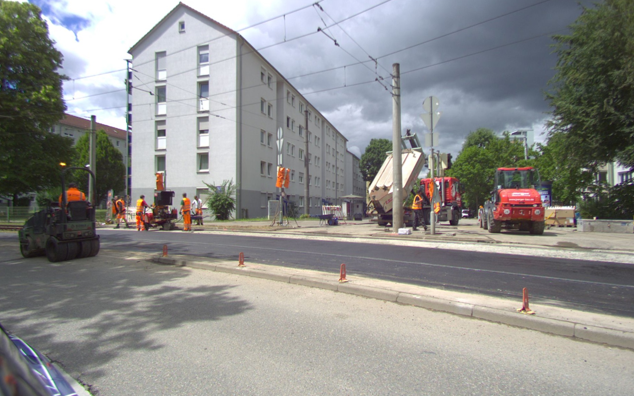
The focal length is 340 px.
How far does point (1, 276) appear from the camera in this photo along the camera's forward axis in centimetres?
705

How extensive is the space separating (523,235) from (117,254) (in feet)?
46.3

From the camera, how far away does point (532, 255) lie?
8.55m

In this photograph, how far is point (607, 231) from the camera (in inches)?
571

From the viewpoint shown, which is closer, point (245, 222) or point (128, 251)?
point (128, 251)

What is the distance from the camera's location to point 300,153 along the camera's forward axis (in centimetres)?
4077

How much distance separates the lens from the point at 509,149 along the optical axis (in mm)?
52743

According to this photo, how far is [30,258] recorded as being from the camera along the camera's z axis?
912cm

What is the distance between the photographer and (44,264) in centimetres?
832

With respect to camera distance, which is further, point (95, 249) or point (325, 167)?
point (325, 167)

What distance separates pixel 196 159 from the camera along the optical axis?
87.2 feet

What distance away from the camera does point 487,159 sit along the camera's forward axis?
166 feet

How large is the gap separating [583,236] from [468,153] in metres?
41.7

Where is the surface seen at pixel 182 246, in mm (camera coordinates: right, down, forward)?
(-4555, 1599, 11483)

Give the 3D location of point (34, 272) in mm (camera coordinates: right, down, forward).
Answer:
(-6288, 1604, 7496)

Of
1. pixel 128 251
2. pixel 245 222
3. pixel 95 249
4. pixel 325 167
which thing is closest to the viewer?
pixel 95 249

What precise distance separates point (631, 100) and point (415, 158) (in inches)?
910

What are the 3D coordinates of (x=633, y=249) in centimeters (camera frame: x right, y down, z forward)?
(840, 133, 916)

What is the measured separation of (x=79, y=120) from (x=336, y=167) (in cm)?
5043

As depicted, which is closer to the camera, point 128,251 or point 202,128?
point 128,251

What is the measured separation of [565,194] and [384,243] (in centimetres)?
3323

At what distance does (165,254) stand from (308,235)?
19.2ft

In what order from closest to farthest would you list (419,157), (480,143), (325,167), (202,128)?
1. (419,157)
2. (202,128)
3. (325,167)
4. (480,143)
